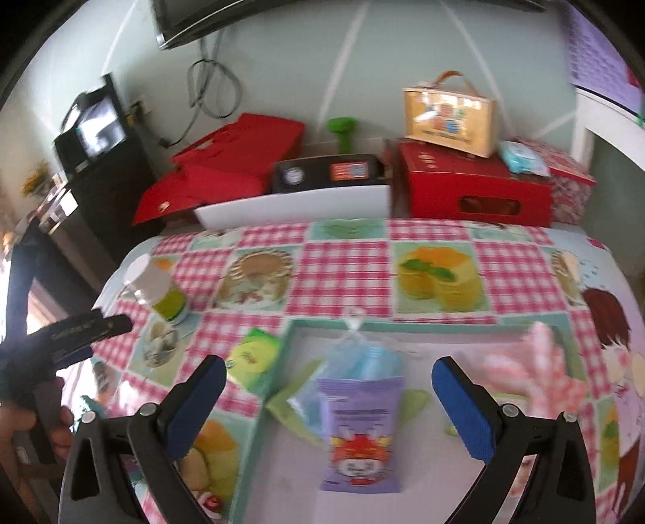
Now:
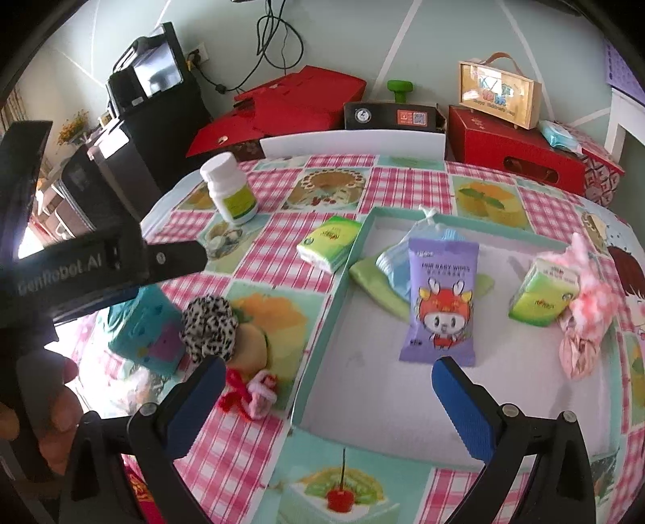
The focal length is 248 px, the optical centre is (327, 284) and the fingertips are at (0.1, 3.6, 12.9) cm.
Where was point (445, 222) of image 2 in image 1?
[374, 329]
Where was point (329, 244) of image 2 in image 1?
[247, 371]
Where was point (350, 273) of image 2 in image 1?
[266, 409]
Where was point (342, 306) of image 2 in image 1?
[265, 437]
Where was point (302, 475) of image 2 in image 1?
out of view
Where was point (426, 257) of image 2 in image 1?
[339, 402]
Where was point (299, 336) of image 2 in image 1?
[232, 460]
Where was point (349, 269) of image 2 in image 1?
[265, 404]
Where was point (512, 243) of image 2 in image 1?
[458, 337]
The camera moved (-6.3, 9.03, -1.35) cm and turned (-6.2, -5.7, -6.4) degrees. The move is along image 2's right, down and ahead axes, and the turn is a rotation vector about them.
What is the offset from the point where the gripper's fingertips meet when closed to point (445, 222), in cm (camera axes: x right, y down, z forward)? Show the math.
In image 1: (374, 329)
Lens distortion: too large to triangulate
Depth ≈ 23.8 cm
Right of the camera ≈ 12.7 cm
Down from the camera ≈ -6.6 cm
From the fingertips = (right, down, depth) - fingertips = (12.7, -6.6, 23.8) - (0.1, 3.6, 12.9) = (12.6, -10.2, 10.9) cm
Between the fingers? no
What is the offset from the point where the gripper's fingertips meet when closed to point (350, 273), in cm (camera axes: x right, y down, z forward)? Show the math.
In image 1: (266, 409)
Lens distortion: too large to triangulate
Depth ≈ 21.9 cm
Right of the camera = (x - centre x) · depth / focal length = (350 - 327) · 21.9 / 248 = 2.0 cm
Down from the camera = (y - centre y) · depth / focal length = (273 - 284) · 21.9 / 248 = -1.0 cm
From the fingertips = (right, down, depth) - fingertips = (2.0, -1.0, 21.9) - (0.1, 3.6, 12.9) = (1.9, -4.6, 9.0) cm
Between the fingers? no
